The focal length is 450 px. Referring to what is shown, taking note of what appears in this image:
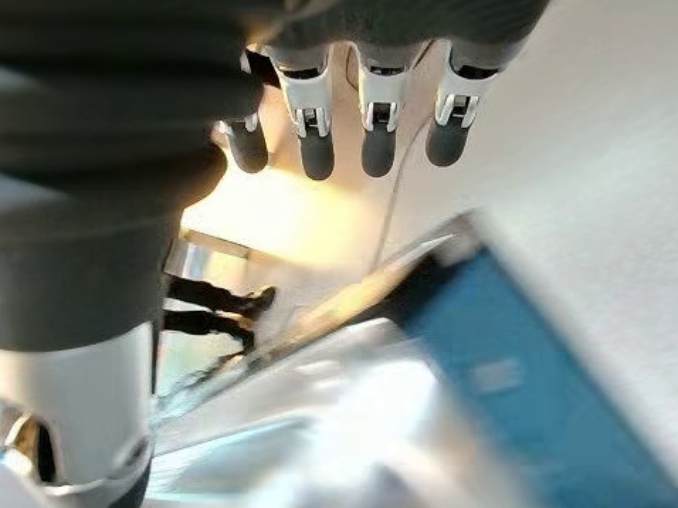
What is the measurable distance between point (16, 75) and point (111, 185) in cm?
1.5

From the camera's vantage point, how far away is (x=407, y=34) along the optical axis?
0.08 metres

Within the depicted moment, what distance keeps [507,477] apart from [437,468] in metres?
0.03

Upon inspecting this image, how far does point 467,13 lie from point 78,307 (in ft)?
0.26

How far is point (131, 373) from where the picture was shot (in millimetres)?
78

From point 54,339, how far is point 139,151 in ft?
0.11

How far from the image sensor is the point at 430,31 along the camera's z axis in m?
0.08

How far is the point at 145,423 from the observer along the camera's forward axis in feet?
0.31

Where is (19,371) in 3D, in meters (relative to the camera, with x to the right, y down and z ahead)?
(-0.050, 0.018, 0.067)

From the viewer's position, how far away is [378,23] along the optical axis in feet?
0.26

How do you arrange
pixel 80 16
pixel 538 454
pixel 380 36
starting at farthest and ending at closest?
1. pixel 538 454
2. pixel 380 36
3. pixel 80 16

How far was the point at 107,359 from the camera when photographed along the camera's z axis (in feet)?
0.24

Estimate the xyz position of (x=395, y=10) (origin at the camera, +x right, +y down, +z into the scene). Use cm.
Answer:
(0.9, -4.0, 7.7)

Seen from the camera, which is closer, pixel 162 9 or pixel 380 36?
pixel 162 9

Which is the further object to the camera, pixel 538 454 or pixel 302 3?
pixel 538 454

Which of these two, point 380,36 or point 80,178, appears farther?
point 380,36

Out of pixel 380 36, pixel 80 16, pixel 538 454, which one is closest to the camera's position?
pixel 80 16

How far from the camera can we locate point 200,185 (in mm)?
65

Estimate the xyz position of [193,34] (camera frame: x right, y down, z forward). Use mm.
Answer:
(-18, -27, 56)

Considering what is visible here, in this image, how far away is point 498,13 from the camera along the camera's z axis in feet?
0.27

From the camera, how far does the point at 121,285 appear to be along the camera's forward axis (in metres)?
0.07
